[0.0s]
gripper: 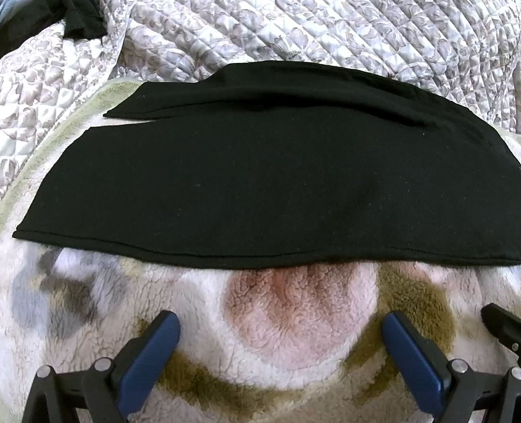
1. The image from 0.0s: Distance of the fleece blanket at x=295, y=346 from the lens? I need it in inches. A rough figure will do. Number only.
4
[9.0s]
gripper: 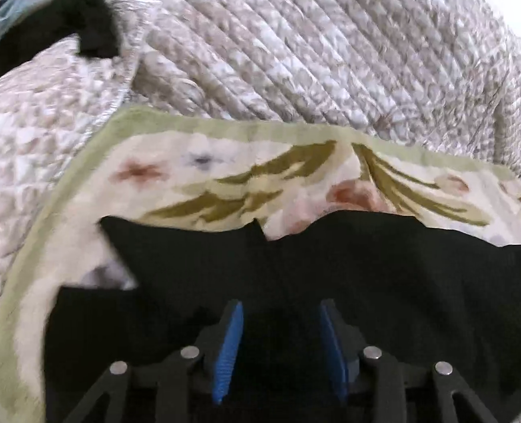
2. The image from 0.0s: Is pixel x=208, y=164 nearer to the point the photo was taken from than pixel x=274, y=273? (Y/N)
N
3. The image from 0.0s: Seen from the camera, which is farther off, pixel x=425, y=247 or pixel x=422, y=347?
pixel x=425, y=247
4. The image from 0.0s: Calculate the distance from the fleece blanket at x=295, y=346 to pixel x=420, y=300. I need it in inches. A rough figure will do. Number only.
3
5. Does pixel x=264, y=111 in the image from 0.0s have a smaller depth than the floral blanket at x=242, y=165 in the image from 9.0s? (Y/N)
Y
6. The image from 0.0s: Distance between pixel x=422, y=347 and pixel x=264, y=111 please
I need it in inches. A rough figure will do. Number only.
9
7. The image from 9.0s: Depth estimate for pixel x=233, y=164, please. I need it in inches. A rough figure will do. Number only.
11
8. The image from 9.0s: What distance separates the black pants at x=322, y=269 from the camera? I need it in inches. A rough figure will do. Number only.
7
